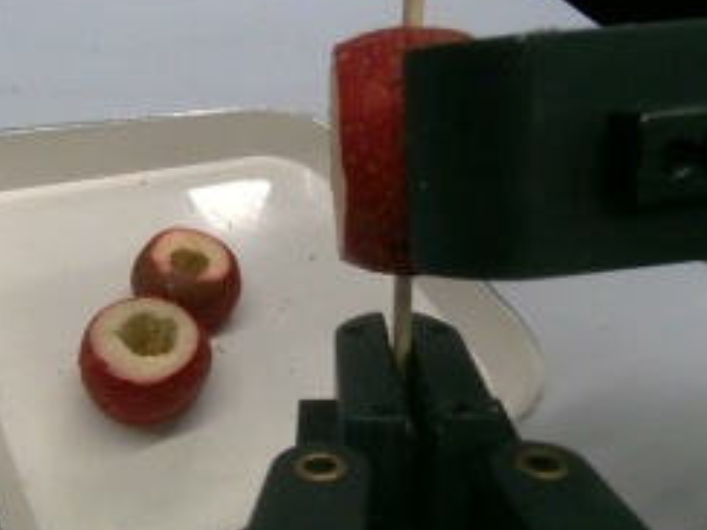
<question>If someone accidentally deleted half the image and the part of the white tray at (27, 207) survived, which half went, right or left?</question>
<answer>Right</answer>
<question>Of the right or left border of the picture, which does the white tray at (27, 207) sit away from?</question>
<answer>Right</answer>
